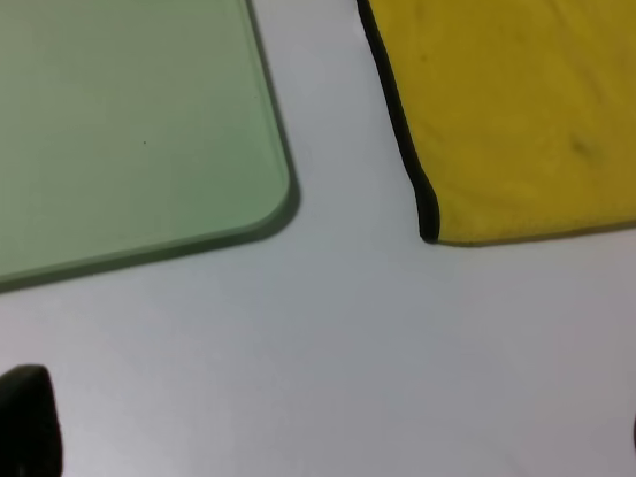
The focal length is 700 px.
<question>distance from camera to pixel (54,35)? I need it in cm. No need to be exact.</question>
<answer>approximately 52 cm</answer>
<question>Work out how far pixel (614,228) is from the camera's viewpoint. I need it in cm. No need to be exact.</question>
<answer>approximately 44 cm</answer>
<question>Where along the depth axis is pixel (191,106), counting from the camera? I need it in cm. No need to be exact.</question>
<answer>approximately 48 cm</answer>
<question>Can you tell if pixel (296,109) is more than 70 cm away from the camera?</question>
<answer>no</answer>
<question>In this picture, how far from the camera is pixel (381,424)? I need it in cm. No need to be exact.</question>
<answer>approximately 37 cm</answer>
